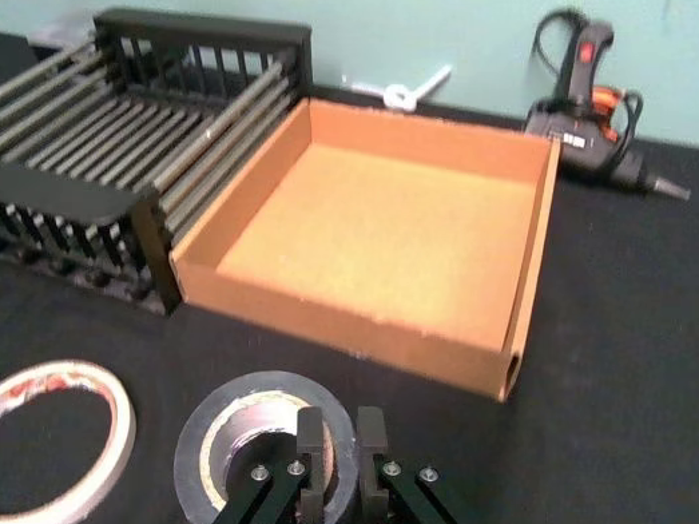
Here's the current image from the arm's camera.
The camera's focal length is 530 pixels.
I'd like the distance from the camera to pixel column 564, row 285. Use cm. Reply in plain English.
I'd say 33.3 centimetres.
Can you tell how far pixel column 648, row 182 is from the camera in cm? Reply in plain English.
Approximately 38.6 centimetres.
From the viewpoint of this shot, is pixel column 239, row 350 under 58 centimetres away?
yes
